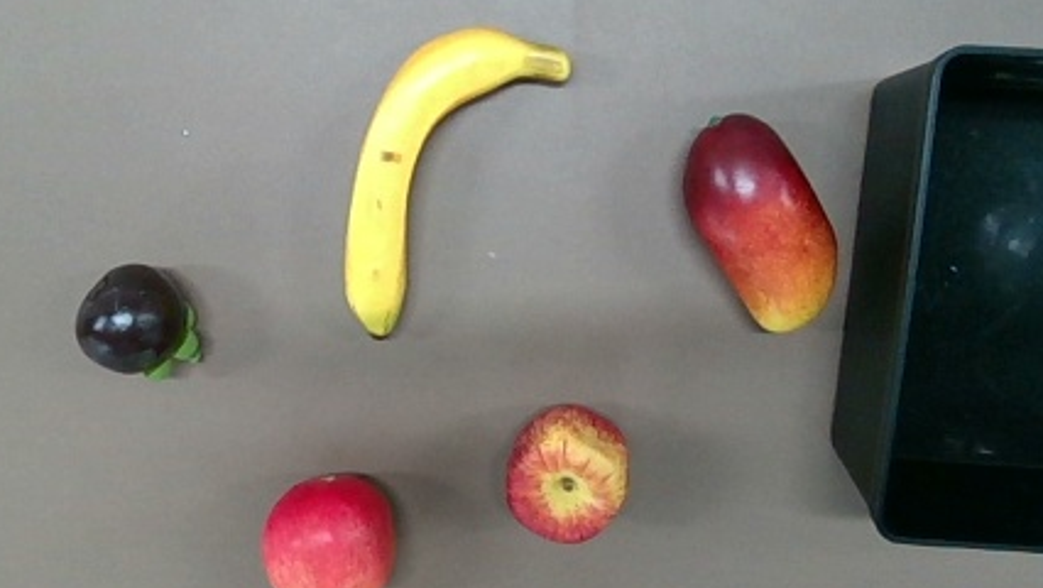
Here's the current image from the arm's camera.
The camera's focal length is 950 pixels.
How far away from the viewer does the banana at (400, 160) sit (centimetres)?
51.4 cm
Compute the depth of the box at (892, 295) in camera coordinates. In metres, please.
0.465 m
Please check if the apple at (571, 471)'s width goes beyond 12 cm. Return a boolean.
false
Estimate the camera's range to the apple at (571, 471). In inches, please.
20.0 in
